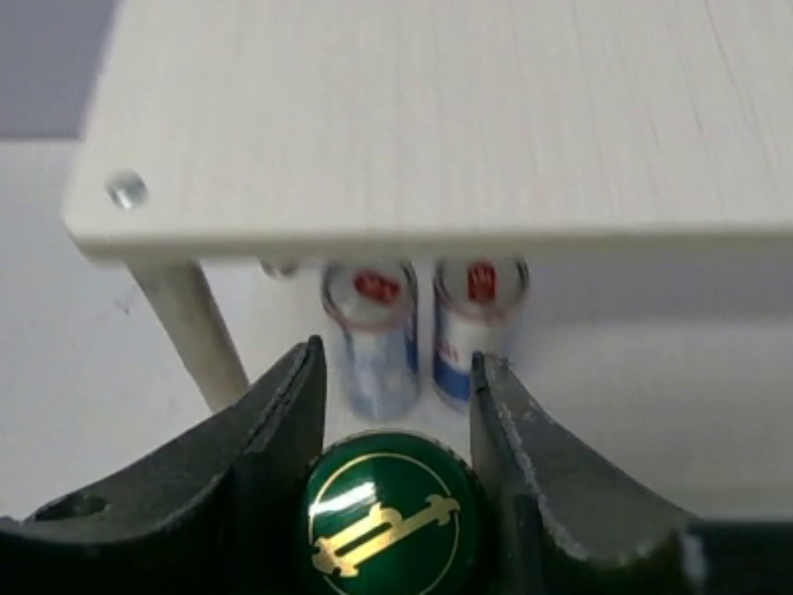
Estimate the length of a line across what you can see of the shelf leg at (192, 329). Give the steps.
Physical size: about 2.4 cm
Endpoints: (172, 341), (221, 313)
Apparent size = sqrt((221 - 172)^2 + (341 - 313)^2) = 56 px
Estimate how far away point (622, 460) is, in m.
0.507
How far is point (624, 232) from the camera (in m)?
0.262
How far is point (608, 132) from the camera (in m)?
0.282
